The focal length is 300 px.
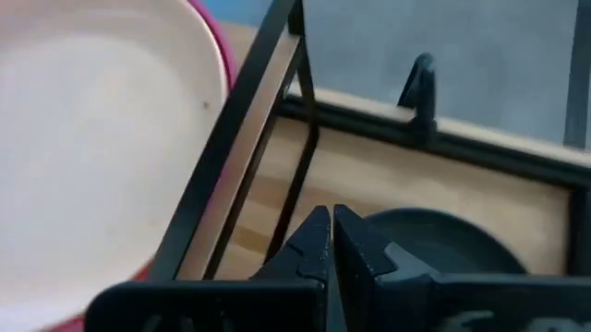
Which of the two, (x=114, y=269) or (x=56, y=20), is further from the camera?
(x=56, y=20)

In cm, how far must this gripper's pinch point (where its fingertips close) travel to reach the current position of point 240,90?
6.5

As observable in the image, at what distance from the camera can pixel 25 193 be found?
148 millimetres

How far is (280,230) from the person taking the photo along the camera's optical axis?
0.943 ft

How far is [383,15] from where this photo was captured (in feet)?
4.705

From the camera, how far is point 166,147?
0.488 ft

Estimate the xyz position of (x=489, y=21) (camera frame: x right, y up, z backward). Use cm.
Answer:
(87.0, 66.5, -136.6)

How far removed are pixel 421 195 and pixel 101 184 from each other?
0.834 ft

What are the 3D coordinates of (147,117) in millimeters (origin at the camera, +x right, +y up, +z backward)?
(-81, 25, -156)

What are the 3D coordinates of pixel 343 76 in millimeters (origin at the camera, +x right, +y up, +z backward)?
(188, 403, -1348)

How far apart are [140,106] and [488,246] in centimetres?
27.4

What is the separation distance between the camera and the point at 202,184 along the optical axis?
116 millimetres

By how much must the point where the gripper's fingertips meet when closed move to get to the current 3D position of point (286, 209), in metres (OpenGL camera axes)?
(-0.025, -0.025, -0.184)

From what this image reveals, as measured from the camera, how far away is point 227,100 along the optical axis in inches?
5.01

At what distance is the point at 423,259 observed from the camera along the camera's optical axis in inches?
10.23

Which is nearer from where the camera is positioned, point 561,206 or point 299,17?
point 299,17

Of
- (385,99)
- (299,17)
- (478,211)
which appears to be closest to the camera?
(299,17)

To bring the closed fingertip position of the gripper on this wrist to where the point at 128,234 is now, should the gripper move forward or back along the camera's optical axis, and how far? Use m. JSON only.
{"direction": "forward", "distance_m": 0.027}

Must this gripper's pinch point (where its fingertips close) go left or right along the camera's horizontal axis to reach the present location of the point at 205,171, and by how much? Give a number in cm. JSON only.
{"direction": "left", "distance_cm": 4.8}

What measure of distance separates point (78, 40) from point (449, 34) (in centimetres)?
153.7

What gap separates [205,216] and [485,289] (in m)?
0.101

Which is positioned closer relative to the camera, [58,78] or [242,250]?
[58,78]

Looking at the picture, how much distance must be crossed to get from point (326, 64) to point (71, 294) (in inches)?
53.89

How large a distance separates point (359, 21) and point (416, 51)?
1.016ft

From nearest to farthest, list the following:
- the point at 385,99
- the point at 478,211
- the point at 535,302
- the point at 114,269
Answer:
the point at 535,302 < the point at 114,269 < the point at 478,211 < the point at 385,99

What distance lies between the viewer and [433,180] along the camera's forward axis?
287mm

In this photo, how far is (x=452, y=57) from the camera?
1.328m
